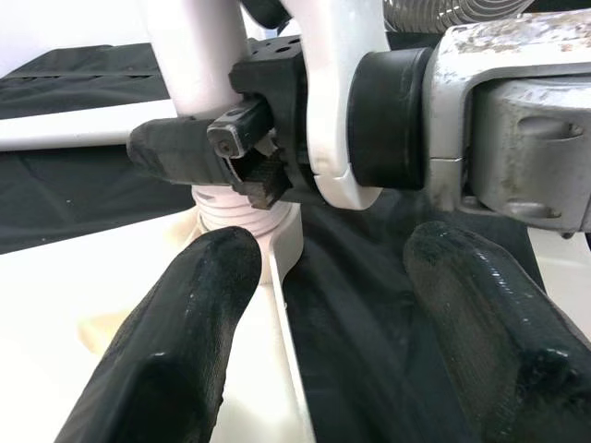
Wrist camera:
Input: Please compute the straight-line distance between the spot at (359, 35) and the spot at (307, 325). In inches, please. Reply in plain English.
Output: The distance is about 5.0in.
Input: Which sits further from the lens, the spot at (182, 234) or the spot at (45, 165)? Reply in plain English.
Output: The spot at (45, 165) sits farther back.
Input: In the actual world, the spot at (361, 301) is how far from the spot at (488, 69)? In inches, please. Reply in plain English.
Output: About 5.0in.
